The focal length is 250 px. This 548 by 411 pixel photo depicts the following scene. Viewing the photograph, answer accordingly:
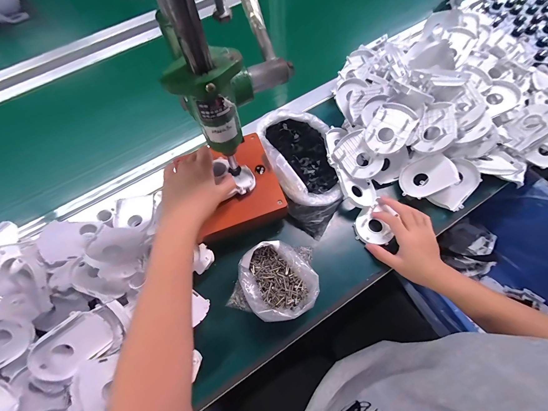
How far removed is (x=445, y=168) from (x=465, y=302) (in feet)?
0.683

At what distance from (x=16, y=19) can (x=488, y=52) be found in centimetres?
117.8

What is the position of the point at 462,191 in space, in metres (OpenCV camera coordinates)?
(0.315, -0.024, 0.412)

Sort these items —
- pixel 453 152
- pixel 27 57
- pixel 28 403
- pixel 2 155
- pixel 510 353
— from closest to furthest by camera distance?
1. pixel 510 353
2. pixel 28 403
3. pixel 453 152
4. pixel 27 57
5. pixel 2 155

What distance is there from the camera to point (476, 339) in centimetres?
26.9

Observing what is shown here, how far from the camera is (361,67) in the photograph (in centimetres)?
49.1

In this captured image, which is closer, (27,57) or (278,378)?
(278,378)

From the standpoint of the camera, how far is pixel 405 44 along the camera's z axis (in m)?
0.558

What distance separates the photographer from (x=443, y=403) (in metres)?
0.234

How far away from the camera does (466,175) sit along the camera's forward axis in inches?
16.20

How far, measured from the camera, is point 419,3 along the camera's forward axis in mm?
726

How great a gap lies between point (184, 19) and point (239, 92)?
0.091 metres

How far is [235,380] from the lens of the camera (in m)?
0.343

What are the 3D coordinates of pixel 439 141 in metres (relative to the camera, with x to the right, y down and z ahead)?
(0.256, -0.099, 0.382)

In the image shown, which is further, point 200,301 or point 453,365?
point 200,301

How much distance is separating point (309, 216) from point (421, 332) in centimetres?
35.6

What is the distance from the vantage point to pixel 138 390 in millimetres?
214

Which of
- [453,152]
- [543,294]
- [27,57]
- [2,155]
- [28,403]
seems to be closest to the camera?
[28,403]

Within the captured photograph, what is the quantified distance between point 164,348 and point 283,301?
160mm

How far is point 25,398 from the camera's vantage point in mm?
302

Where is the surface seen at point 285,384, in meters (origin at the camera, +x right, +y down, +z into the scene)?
(0.023, 0.370, 0.511)

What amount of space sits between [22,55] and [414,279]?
1.188 meters
